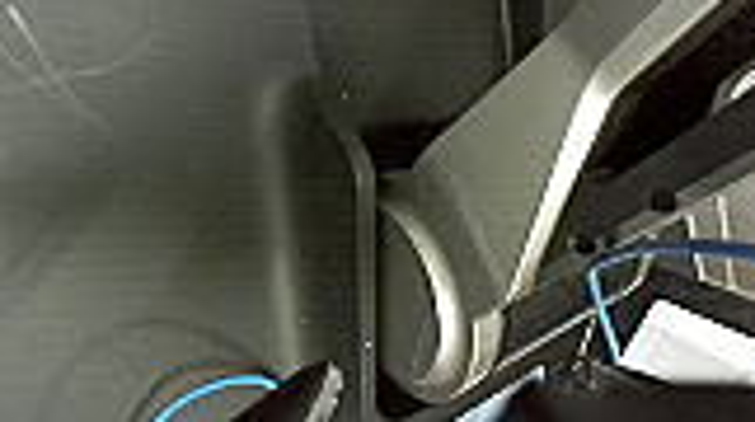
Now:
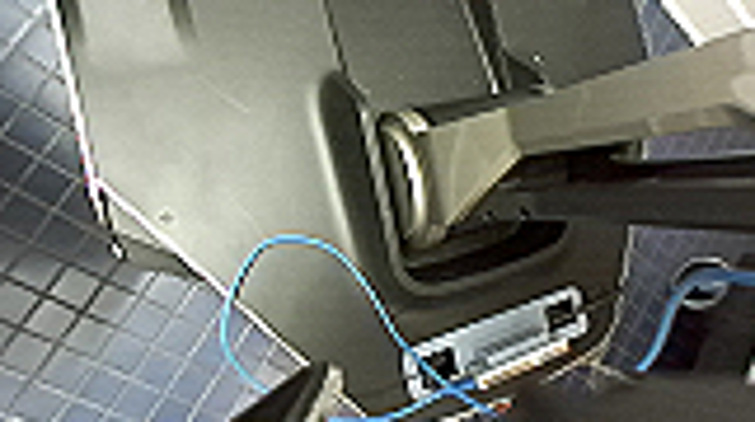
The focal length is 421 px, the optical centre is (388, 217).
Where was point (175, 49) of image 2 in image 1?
out of view
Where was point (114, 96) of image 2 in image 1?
out of view
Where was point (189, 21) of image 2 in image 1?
out of view
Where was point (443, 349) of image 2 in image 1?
out of view
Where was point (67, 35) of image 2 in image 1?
out of view
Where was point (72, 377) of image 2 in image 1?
out of view
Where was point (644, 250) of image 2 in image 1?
hidden
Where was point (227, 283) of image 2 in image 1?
out of view
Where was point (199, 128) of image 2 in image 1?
out of view
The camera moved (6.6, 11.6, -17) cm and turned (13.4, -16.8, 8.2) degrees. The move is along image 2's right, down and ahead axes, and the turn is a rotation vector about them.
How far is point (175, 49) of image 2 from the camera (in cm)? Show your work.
Match in image 1: out of view, so can't triangulate
Estimated depth ≈ 35.5 cm
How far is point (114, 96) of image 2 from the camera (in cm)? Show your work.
Match in image 1: out of view, so can't triangulate
Estimated depth ≈ 33.7 cm
